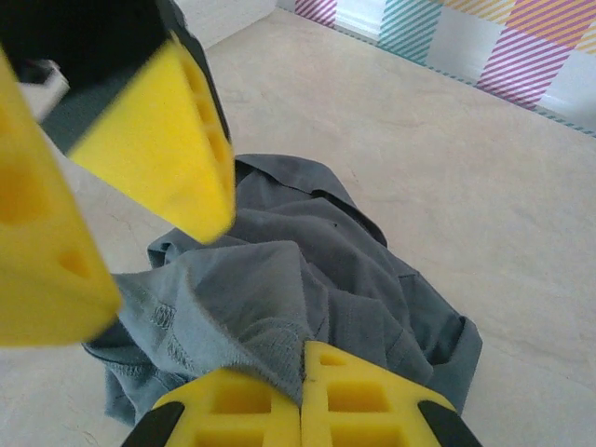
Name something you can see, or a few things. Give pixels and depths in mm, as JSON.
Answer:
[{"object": "t-shirt", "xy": [372, 271], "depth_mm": 298}]

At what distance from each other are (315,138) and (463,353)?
297mm

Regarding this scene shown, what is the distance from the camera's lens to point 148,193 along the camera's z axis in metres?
0.128

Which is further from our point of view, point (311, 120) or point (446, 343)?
point (311, 120)

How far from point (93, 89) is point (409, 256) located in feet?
1.037

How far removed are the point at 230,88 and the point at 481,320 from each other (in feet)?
1.410

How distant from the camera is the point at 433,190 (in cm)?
41.7

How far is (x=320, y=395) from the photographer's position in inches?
2.61

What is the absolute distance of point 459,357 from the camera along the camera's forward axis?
0.906 feet

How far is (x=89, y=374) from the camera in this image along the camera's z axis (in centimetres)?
29.8

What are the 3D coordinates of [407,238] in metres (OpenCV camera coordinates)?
(0.118, 0.015, 0.380)

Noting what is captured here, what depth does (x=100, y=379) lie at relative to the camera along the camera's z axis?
0.296 metres

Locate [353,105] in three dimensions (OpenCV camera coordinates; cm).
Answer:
(8.2, -16.3, 50.1)

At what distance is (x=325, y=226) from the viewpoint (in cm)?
32.9

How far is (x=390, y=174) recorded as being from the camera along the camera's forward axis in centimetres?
43.0

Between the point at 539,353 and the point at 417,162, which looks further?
the point at 417,162

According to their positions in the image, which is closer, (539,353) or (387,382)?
(387,382)

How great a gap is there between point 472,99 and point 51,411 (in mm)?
593
